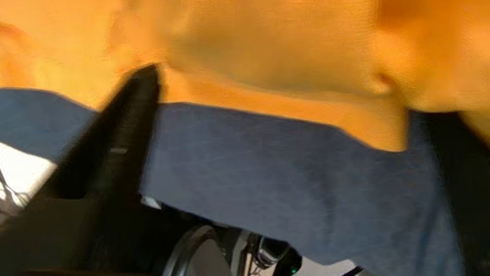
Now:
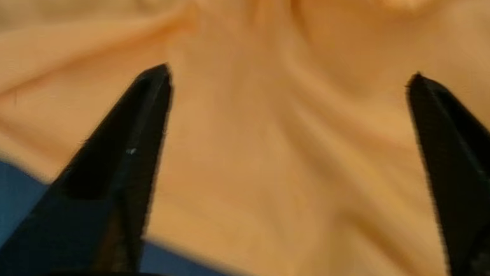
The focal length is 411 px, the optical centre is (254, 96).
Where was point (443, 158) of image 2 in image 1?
on the gripper
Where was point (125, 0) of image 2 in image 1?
out of view
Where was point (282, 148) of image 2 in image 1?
out of view
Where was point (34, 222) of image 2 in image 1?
on the gripper
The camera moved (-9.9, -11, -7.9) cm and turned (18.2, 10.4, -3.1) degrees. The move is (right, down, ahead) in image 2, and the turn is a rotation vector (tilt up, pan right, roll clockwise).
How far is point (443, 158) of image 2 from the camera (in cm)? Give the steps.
Same point in image 1: it moves with the camera, so can't triangulate
Estimated depth ≈ 10.0 cm
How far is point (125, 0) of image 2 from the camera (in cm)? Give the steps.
Same point in image 1: out of view, so can't triangulate
Estimated depth ≈ 19.1 cm
